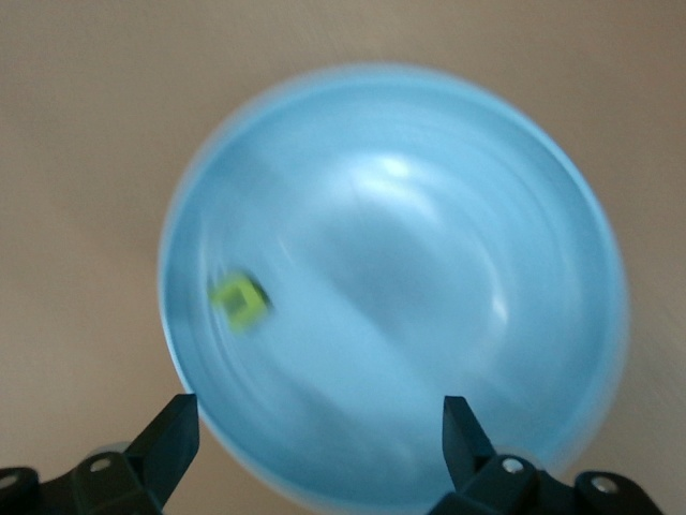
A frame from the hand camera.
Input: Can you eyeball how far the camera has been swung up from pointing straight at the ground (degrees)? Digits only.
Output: 16
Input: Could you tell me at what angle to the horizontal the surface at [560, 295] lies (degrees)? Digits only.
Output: 26
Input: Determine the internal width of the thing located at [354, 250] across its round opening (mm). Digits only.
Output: 188
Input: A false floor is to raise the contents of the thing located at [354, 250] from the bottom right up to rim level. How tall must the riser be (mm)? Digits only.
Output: 20
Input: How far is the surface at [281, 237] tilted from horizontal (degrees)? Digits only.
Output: 4
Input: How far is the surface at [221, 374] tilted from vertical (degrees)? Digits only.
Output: 56
